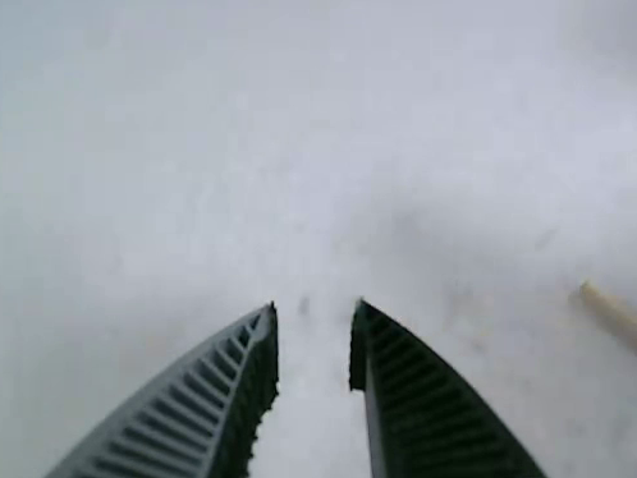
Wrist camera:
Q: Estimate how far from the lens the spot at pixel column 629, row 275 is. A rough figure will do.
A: around 22 cm
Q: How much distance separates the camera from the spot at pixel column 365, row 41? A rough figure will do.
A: around 30 cm
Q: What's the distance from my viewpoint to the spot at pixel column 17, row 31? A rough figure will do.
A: around 33 cm
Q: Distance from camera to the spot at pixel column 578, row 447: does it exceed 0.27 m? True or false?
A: false
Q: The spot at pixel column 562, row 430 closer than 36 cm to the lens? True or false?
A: true
